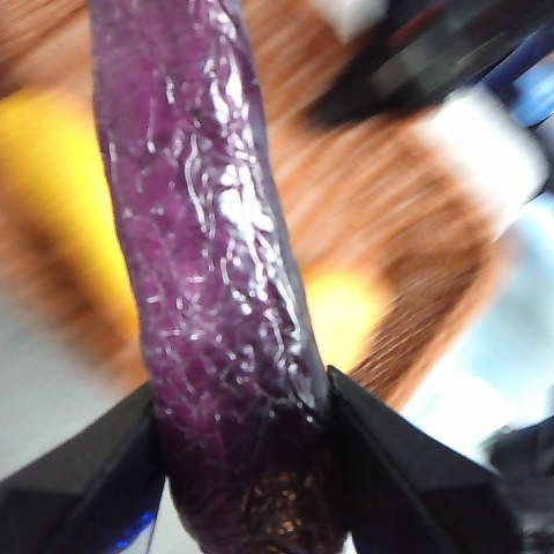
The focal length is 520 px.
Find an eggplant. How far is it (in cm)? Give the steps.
Position in the image: (208, 266)
Edges: (136, 293), (292, 260)
Span in pixels = √((292 − 136)² + (293 − 260)²) = 159 px
Actual span ≈ 3.1 cm
Depth = focal length × actual span ÷ span in pixels = 520 × 3.1 ÷ 159 = 10.1 cm
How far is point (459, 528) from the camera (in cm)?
6.6
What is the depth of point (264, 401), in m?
0.100
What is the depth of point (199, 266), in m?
0.098
